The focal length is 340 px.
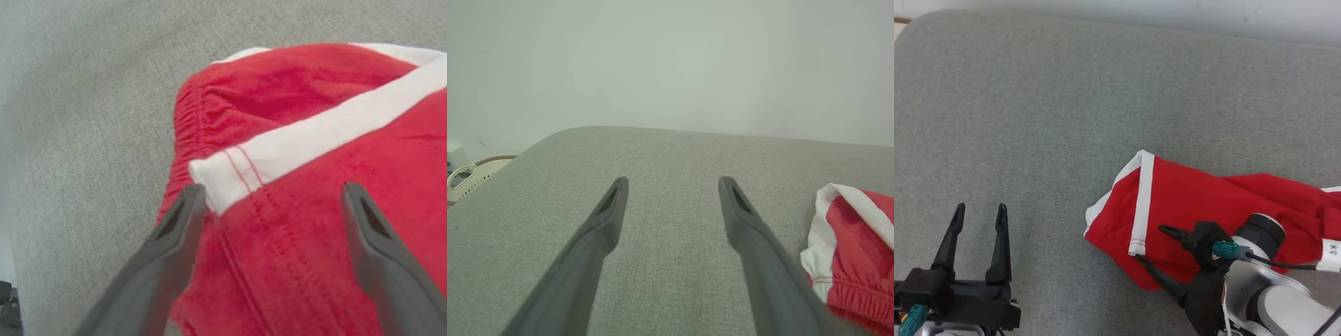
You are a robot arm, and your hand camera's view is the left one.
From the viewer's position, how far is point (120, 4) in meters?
0.265

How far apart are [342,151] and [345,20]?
117mm

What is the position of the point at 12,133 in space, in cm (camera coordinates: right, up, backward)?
(-12.8, 2.2, -23.1)

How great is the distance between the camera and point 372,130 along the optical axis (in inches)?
4.93

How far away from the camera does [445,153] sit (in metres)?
0.117

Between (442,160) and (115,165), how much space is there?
0.513 feet

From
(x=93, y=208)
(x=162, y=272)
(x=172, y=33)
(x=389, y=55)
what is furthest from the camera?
(x=172, y=33)

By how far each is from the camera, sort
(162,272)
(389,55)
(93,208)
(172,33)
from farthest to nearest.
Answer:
(172,33) > (93,208) > (389,55) > (162,272)

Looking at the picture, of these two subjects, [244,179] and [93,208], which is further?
[93,208]

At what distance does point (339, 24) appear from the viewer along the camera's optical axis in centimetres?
19.7

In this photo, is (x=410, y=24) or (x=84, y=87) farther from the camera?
(x=84, y=87)

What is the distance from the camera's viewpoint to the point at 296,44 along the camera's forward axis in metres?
0.197

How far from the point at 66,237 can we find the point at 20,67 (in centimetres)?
14.9

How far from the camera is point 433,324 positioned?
0.187 ft

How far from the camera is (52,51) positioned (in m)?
0.260

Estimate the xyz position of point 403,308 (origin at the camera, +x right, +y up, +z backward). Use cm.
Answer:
(3.5, -2.7, -6.2)

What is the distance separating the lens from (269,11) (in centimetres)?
21.8

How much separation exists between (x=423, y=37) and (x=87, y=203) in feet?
0.671

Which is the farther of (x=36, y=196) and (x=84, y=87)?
(x=84, y=87)

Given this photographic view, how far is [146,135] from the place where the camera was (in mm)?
193

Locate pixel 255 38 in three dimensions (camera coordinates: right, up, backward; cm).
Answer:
(2.0, 7.9, -20.8)

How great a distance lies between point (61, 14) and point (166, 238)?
25.8 centimetres

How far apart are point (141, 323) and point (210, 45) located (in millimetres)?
179
